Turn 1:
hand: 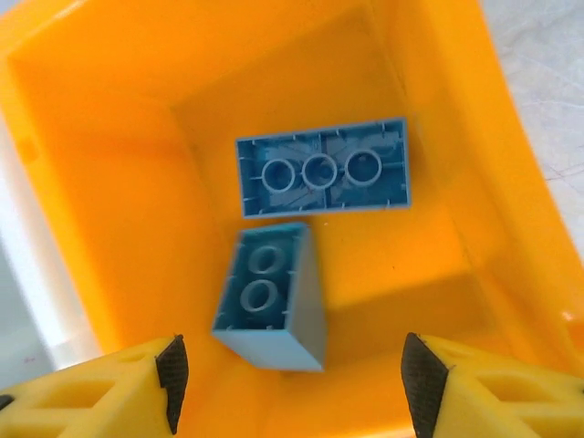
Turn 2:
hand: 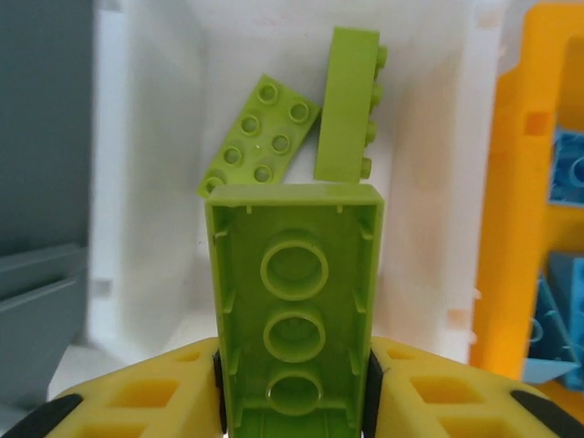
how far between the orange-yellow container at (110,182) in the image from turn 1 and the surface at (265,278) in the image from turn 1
About 6.5 cm apart.
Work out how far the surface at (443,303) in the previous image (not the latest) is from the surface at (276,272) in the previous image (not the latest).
I'd say 7.1 cm.
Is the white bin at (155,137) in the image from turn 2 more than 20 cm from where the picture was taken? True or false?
false
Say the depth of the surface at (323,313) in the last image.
That's 8.0 cm.
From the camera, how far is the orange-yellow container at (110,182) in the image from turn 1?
Maybe 11.7 cm.
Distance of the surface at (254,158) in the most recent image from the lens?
Estimated at 16.3 cm.
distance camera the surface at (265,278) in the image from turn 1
That's 14.0 cm.
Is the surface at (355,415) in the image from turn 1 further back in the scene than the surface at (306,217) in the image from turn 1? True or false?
false
